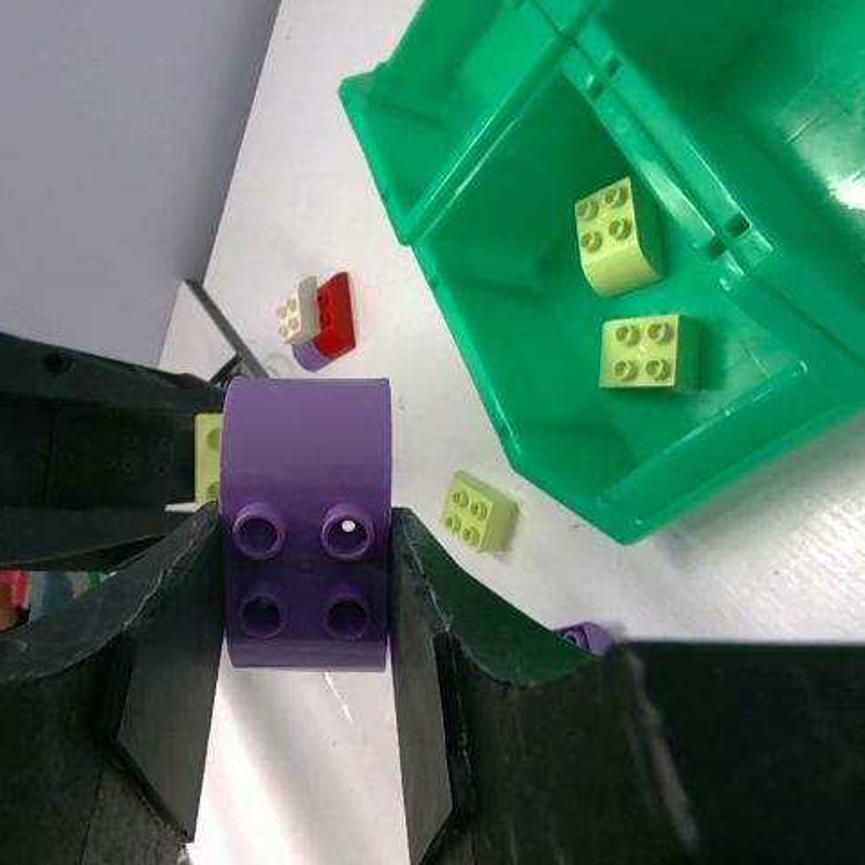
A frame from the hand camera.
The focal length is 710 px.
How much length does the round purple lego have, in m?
0.058
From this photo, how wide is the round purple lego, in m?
0.032
